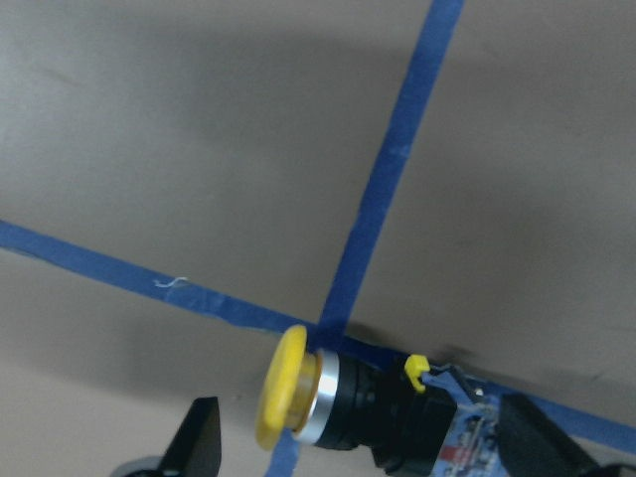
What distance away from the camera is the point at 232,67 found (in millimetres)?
155

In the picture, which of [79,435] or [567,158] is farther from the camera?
[79,435]

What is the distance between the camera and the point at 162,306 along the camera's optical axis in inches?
6.61

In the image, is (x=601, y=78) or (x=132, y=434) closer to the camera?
(x=601, y=78)

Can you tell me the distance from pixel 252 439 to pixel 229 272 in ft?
0.214

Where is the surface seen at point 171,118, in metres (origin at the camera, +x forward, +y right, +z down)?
(0.158, -0.051, -0.042)

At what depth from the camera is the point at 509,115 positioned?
0.155 m

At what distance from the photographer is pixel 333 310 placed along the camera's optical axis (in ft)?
0.546

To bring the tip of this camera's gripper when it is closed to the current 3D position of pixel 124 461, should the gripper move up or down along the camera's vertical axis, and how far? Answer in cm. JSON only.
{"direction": "down", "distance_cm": 2.8}

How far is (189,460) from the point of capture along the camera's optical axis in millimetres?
113

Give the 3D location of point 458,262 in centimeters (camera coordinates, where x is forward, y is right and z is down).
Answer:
(16.2, 4.9, 0.8)

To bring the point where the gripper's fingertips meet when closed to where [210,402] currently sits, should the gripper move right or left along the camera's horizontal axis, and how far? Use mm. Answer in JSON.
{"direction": "left", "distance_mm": 46}

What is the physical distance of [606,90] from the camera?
153mm

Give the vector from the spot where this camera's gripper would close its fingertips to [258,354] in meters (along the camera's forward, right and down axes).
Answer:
(0.009, -0.035, -0.016)

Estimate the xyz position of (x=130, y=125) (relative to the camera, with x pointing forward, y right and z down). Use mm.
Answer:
(159, -66, -40)

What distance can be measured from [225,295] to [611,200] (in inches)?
5.47

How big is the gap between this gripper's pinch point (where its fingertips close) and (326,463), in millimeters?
33

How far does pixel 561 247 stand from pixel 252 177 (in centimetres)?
11.0

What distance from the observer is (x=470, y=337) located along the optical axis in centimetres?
16.6

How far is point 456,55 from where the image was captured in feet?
0.500

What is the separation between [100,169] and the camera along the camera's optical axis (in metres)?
0.162

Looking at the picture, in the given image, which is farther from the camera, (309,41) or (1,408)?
(1,408)

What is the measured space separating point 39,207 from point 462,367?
0.163 m

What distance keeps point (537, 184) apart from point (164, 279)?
0.135m

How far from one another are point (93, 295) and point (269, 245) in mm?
67
